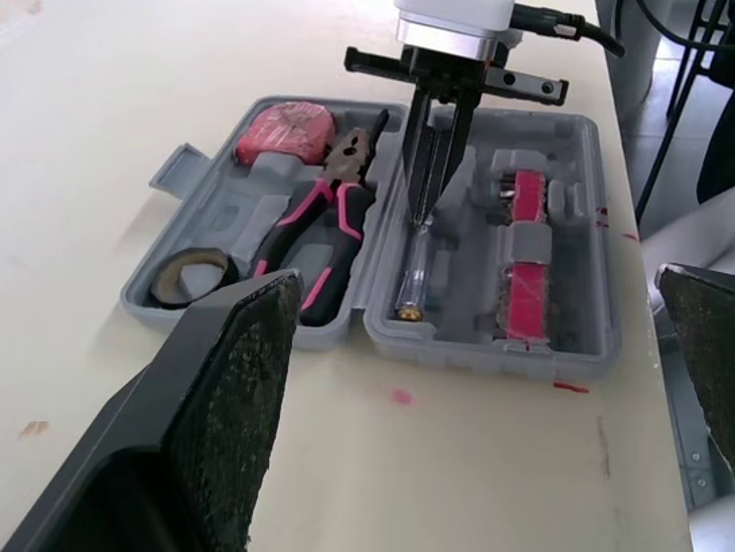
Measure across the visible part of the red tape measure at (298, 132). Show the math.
True size: about 5.8 cm
Edge pixels: (242, 134), (334, 132)
Apparent size = sqrt((334 - 242)^2 + (134 - 132)^2) = 92 px
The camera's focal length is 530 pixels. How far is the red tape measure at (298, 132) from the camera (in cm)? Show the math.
Distance = focal length * true size / apparent size = 530 * 5.8 / 92 = 33.4 cm
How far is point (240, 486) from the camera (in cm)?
7.1
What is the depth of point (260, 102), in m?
0.371
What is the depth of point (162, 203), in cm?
32.1
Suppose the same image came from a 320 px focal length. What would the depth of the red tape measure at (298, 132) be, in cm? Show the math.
Distance = focal length * true size / apparent size = 320 * 5.8 / 92 = 20.2 cm
